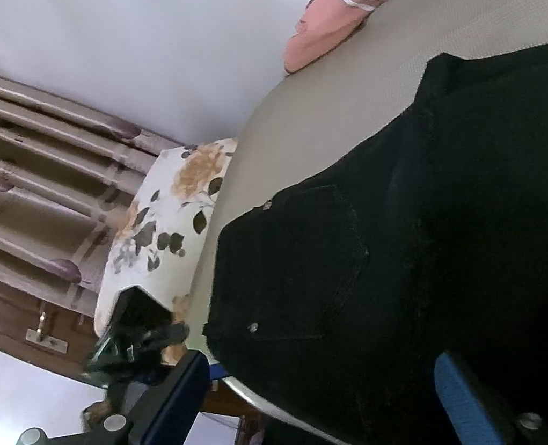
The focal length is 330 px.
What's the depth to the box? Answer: I'd need a view that shows the box, and this one doesn't.
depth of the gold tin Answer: I can't spot any gold tin.
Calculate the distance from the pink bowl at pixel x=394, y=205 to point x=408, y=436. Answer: I can't tell, because I don't see any pink bowl.
